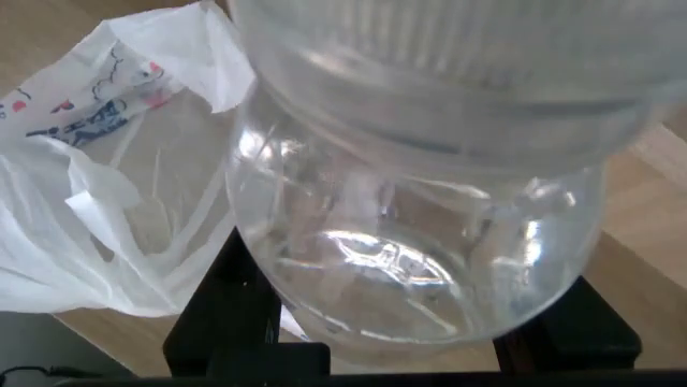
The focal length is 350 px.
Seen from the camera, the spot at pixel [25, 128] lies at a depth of 28.8 cm.
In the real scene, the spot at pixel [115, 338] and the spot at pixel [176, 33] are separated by 28.8 cm, point to point.
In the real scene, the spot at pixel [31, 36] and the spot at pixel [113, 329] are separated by 33.3 cm, point to point.
